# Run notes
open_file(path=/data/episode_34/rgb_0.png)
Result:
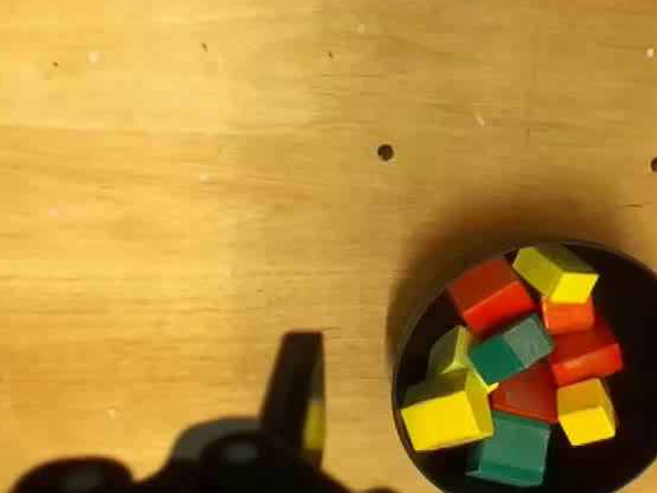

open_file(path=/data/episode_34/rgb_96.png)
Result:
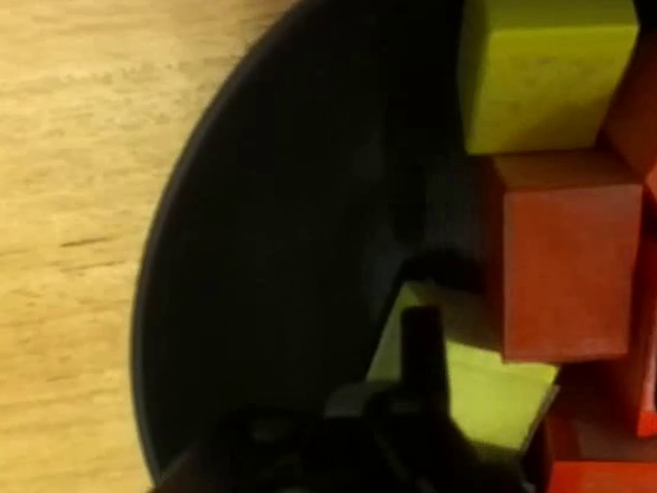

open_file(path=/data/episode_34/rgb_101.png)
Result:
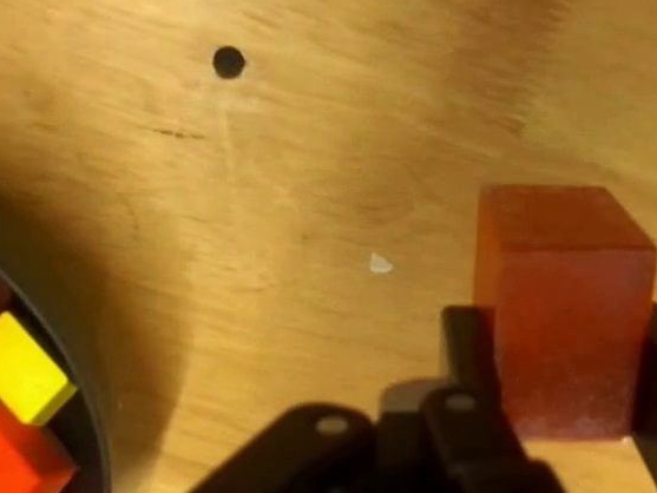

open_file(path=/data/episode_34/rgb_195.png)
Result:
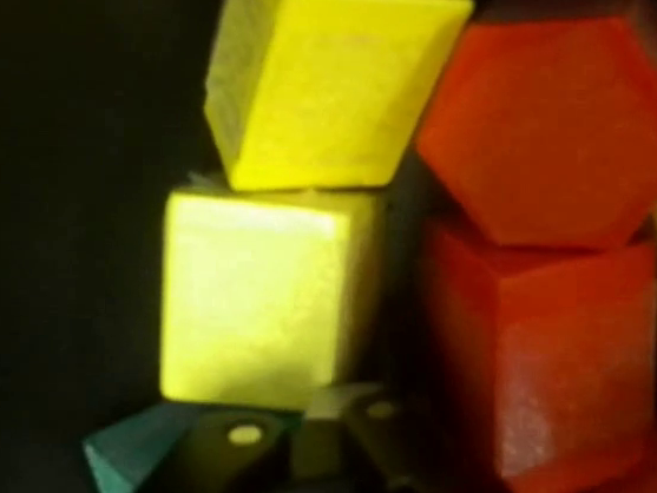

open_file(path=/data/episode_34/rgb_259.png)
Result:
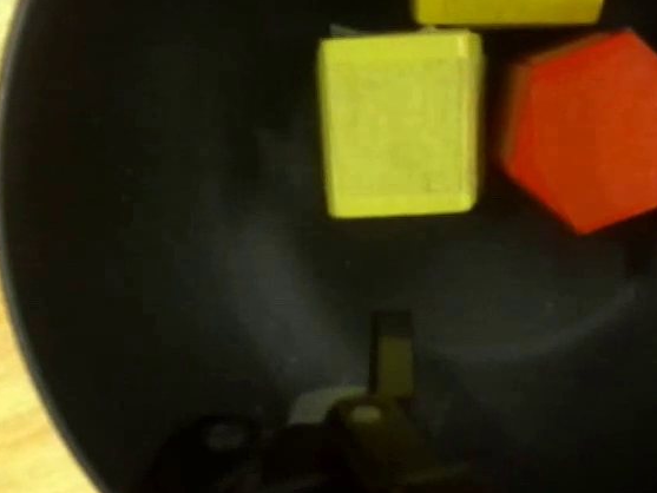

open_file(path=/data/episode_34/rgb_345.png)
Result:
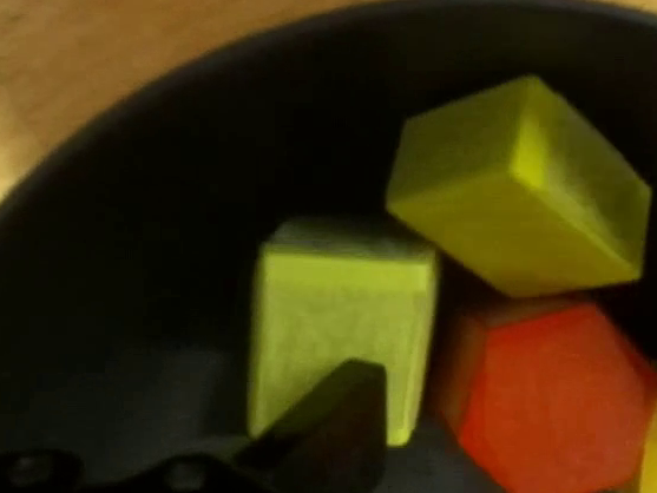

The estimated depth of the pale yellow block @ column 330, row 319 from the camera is 141mm.
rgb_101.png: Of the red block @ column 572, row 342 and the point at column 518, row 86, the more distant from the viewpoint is the point at column 518, row 86.
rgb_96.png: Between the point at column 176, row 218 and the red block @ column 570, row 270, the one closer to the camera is the point at column 176, row 218.
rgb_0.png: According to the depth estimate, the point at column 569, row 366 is 494mm from the camera.
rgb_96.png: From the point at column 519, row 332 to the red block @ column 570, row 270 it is 16mm.
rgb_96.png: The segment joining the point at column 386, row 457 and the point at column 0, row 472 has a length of 157mm.
